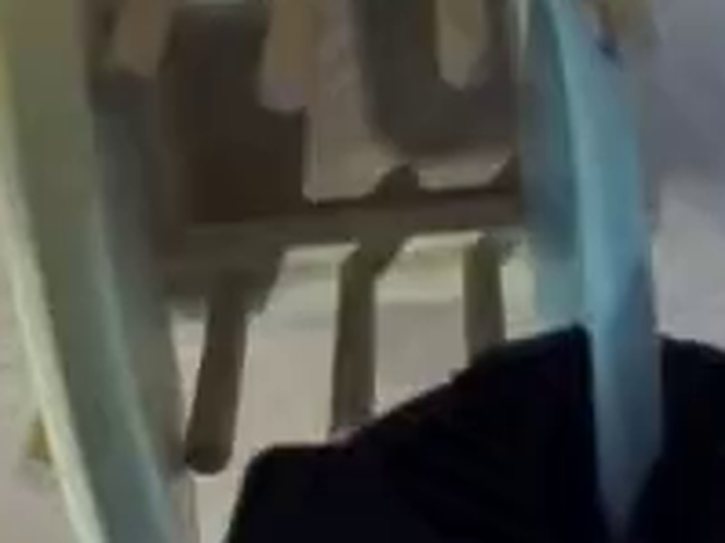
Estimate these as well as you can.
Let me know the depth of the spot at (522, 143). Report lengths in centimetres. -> approx. 25.6 centimetres
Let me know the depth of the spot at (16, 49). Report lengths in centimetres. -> approx. 20.7 centimetres
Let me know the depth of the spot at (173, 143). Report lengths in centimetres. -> approx. 27.7 centimetres
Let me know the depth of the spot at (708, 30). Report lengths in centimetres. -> approx. 26.2 centimetres
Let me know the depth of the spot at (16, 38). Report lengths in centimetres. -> approx. 20.8 centimetres
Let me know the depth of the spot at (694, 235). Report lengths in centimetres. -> approx. 28.7 centimetres
